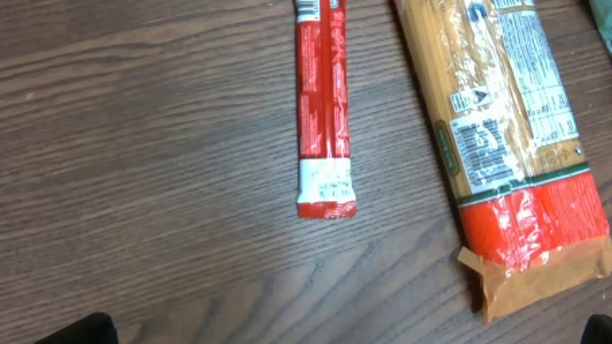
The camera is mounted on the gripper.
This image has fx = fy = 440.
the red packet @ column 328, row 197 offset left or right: left 8 millimetres
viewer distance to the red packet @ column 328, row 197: 250 millimetres
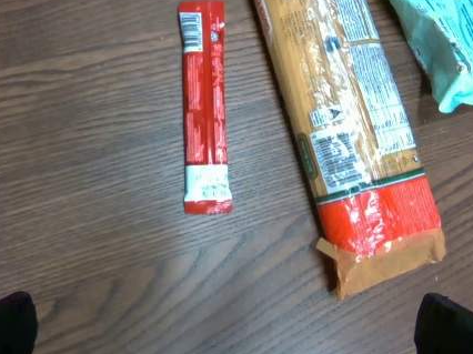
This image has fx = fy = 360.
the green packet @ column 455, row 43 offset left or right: right 174 millimetres
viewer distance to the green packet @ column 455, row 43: 265 millimetres
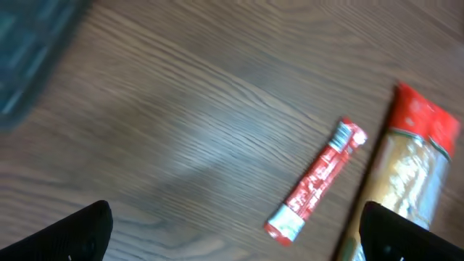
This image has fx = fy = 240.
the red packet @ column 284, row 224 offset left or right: right 54 millimetres
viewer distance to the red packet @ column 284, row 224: 243 millimetres
